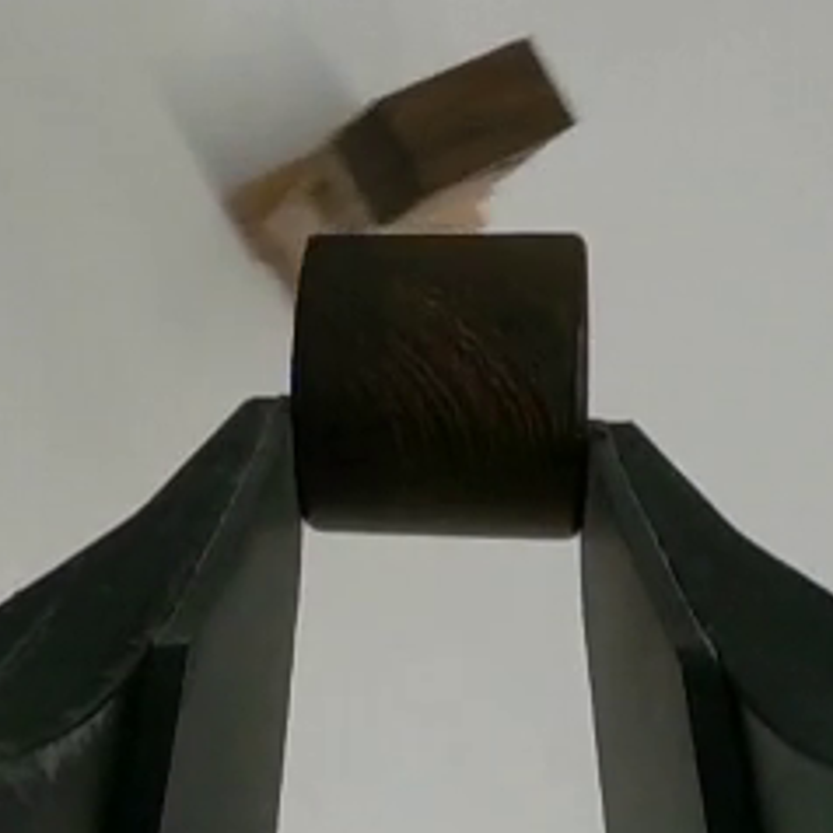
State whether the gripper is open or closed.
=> The gripper is partly open, with its two fingers closed around a dark block.
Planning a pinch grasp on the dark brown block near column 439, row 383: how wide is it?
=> About 3.0 cm
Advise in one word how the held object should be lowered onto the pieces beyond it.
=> Gently
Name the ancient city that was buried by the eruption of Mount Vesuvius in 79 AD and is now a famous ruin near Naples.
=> Pompeii
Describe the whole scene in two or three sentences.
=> Two dark gripper fingers hold a dark brown, rounded block with a wood-like grain. Behind it, other brown and tan wooden pieces rest on a plain, pale surface, slightly blurred and casting a soft shadow.
